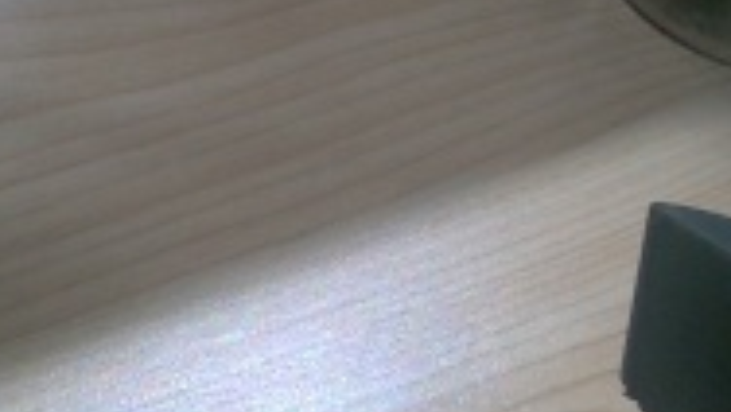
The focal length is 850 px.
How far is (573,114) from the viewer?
21.7cm

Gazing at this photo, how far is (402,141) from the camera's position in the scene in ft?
0.614

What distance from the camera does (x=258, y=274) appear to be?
14.9 centimetres

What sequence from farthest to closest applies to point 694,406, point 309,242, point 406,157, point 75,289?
point 406,157
point 309,242
point 75,289
point 694,406

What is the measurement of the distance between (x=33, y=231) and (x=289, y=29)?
8.7cm

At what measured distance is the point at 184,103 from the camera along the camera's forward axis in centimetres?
17.1

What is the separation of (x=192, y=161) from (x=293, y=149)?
0.074 ft

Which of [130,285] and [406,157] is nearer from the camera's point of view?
[130,285]

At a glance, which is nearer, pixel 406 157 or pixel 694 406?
pixel 694 406

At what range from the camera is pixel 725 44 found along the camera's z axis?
0.258 m

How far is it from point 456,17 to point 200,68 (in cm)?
7.9

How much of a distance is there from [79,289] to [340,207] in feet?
0.181

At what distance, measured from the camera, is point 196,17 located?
0.191 metres

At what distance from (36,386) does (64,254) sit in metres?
0.025

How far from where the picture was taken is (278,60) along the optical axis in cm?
19.1

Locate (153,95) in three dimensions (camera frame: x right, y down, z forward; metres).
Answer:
(-0.044, -0.023, 0.169)

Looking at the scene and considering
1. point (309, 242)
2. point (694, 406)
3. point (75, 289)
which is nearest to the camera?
point (694, 406)

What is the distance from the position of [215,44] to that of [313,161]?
0.125 ft

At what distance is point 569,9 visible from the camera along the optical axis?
0.829 feet

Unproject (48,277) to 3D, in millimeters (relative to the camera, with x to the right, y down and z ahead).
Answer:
(-52, 12, 132)

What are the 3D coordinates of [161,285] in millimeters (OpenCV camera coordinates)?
(-35, 14, 139)

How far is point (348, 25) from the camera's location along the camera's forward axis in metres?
0.210

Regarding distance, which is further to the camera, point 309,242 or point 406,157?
point 406,157
